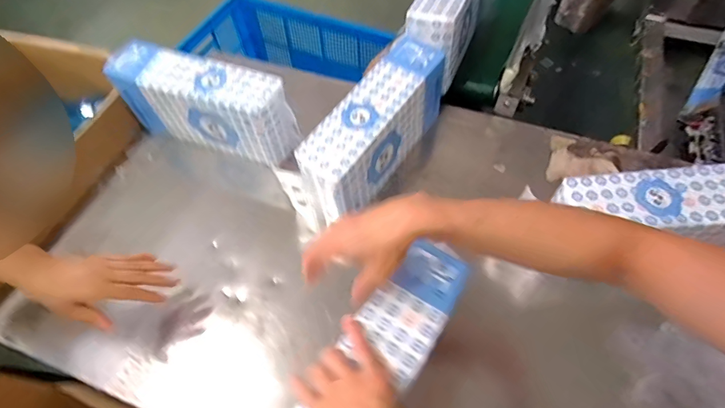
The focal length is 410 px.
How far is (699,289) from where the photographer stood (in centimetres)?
32.1

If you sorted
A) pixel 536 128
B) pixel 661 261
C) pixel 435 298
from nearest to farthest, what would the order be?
pixel 661 261 → pixel 435 298 → pixel 536 128

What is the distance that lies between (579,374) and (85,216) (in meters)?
0.978

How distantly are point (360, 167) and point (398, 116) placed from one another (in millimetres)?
113

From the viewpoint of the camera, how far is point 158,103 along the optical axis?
77.6cm

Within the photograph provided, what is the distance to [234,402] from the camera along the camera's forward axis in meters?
0.609

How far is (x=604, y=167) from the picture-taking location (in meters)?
0.806

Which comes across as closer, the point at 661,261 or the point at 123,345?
the point at 661,261

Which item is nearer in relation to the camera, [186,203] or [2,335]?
[2,335]

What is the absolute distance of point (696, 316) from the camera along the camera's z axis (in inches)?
12.83

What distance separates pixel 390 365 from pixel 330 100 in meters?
0.739

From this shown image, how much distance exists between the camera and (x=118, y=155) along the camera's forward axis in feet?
2.731

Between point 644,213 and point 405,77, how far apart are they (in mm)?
416

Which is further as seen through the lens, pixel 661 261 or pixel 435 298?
pixel 435 298

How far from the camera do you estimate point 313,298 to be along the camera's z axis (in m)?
0.697

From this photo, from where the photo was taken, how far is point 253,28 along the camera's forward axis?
201.8 cm

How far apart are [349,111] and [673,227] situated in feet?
1.627

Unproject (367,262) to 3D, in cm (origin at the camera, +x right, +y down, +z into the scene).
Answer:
(0.5, 5.8, 41.2)

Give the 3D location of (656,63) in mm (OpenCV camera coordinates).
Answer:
(1639, -787, 2306)

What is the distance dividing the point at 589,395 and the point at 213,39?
1.957 meters

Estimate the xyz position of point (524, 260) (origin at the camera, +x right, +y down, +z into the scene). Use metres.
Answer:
(0.158, 0.056, 0.404)

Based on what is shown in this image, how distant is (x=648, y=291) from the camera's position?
13.78 inches

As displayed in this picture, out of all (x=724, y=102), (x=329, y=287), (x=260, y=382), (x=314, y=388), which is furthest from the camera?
(x=724, y=102)
